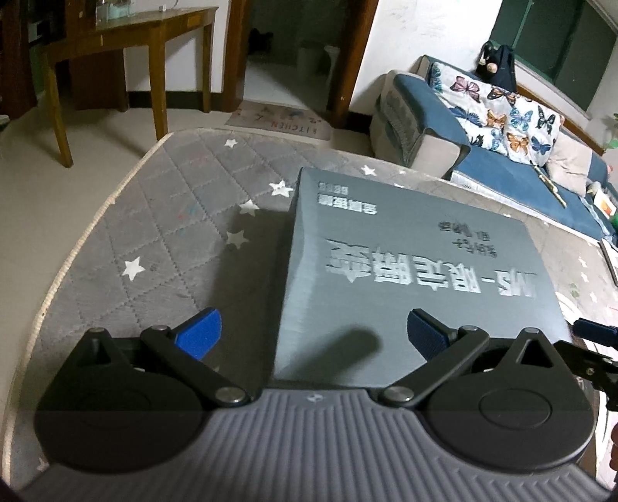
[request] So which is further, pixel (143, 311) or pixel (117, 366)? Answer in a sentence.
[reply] Pixel (143, 311) is further away.
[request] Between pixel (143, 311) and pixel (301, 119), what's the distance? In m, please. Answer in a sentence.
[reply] The distance is about 1.99 m.
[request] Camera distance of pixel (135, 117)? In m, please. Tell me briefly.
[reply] About 1.68 m from the camera.
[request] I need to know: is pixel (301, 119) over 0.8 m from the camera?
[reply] Yes.
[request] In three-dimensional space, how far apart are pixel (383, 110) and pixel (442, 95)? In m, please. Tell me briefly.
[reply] Close to 0.38 m.
